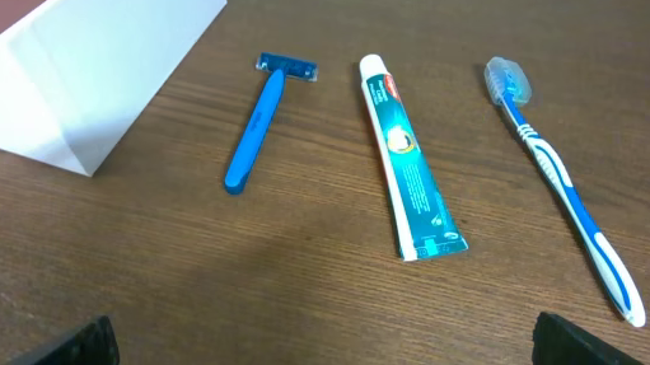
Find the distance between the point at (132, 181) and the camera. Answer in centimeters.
23.4 centimeters.
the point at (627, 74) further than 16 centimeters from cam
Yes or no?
Yes.
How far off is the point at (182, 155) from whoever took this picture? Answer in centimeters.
24.7 centimeters.
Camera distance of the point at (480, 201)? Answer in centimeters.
24.5 centimeters.
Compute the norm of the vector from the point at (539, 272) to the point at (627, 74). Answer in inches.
8.3 inches.
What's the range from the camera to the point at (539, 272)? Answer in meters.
0.220 meters.
